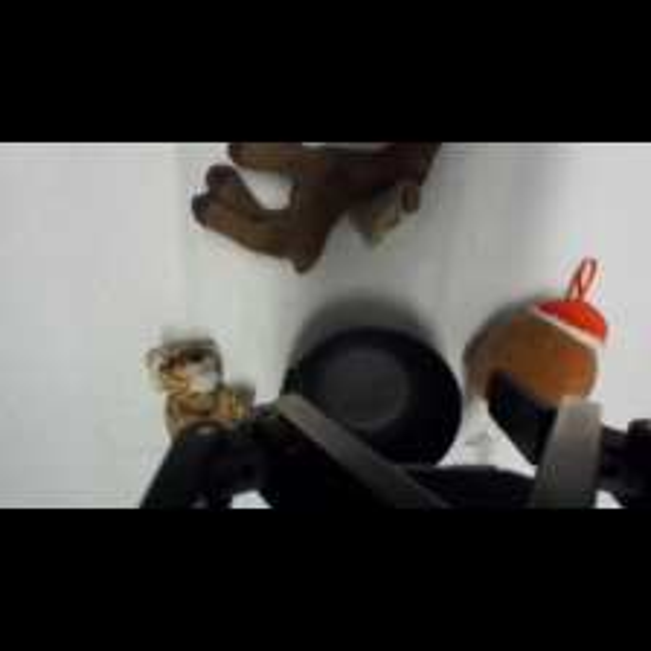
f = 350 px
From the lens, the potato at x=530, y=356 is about 0.312m away.
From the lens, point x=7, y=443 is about 0.416m away.
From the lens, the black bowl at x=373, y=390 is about 0.393m away.
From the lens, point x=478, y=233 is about 0.349m away.
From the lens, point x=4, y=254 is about 0.359m away.
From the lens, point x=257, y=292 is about 0.368m away.
